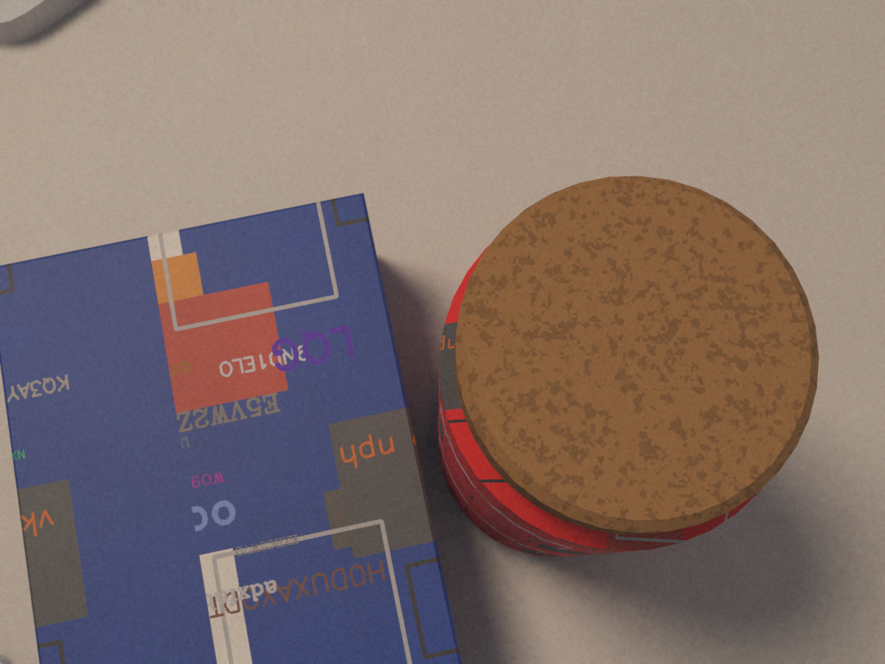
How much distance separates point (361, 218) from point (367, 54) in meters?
0.098

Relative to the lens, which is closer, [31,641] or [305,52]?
[31,641]

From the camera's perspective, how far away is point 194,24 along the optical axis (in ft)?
1.209

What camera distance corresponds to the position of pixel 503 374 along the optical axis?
0.624 ft

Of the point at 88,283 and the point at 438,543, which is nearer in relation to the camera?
the point at 88,283

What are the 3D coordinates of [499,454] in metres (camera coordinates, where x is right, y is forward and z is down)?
(0.010, 0.188, 0.021)

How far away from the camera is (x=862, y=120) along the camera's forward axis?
1.190 feet

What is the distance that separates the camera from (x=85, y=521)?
0.901 ft

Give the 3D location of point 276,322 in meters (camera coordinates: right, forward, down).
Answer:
(-0.043, 0.286, -0.003)

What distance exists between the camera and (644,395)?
7.47 inches

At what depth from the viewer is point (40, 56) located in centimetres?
36.6

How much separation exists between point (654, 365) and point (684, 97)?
0.647 ft

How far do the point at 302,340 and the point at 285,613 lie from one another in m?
0.069

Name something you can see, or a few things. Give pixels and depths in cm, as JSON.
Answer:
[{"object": "jar", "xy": [622, 370], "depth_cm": 19.1}]

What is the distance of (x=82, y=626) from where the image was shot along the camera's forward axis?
0.884 ft

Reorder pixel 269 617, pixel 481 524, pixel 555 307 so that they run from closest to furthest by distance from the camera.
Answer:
pixel 555 307
pixel 269 617
pixel 481 524

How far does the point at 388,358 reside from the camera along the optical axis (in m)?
0.284

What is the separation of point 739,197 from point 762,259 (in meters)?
0.170
